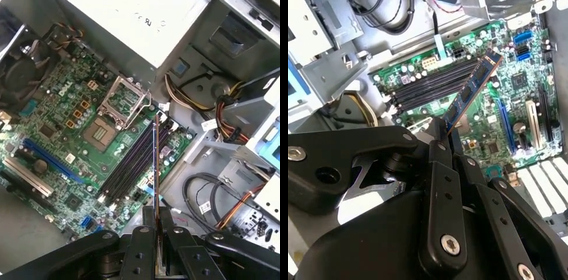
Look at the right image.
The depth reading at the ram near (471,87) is 13.9cm.
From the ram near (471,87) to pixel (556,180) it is 30.0cm.
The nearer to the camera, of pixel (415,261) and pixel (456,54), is pixel (415,261).
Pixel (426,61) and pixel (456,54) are 4.1cm apart.
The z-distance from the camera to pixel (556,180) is 36.0cm.
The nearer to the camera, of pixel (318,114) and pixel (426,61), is pixel (426,61).
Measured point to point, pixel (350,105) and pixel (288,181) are 31.9cm apart.
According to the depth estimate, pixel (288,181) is 6.4cm from the camera.
